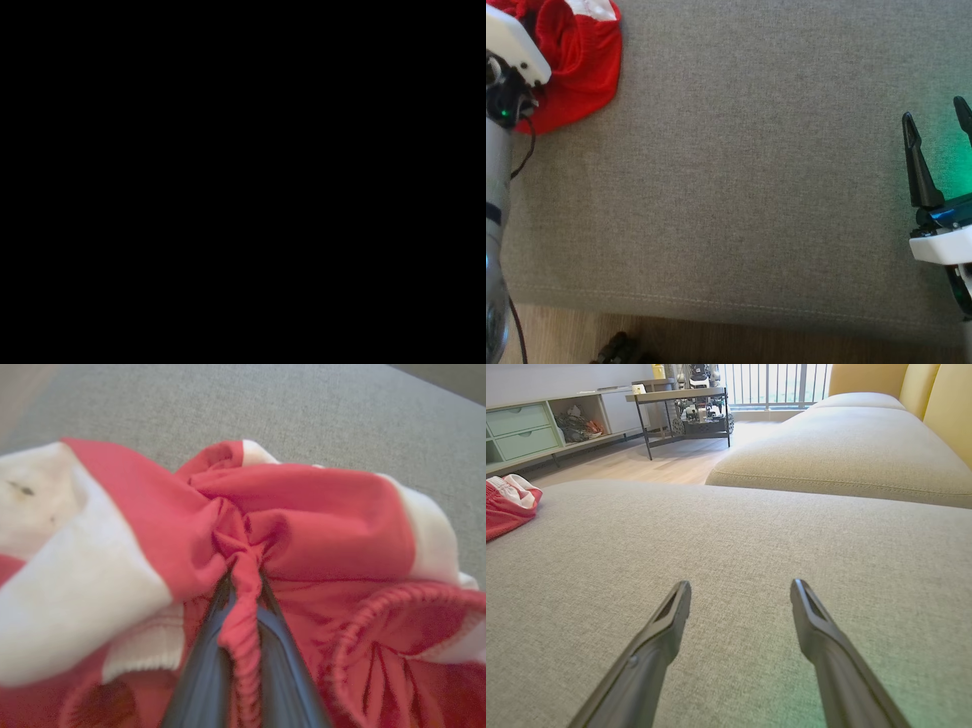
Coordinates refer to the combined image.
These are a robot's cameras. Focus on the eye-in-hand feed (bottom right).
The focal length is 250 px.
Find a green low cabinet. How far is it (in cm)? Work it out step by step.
Position in the image: (513, 430)
Edge pixels: (523, 403), (531, 460)
Size in the image = sqrt((531 - 523)^2 + (460 - 403)^2) = 58 px
Physical size: about 38.1 cm
Distance = focal length * physical size / size in the image = 250 * 38.1 / 58 = 164.2 cm
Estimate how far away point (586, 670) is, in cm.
12.6
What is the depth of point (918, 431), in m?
0.709
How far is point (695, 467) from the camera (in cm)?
181.7
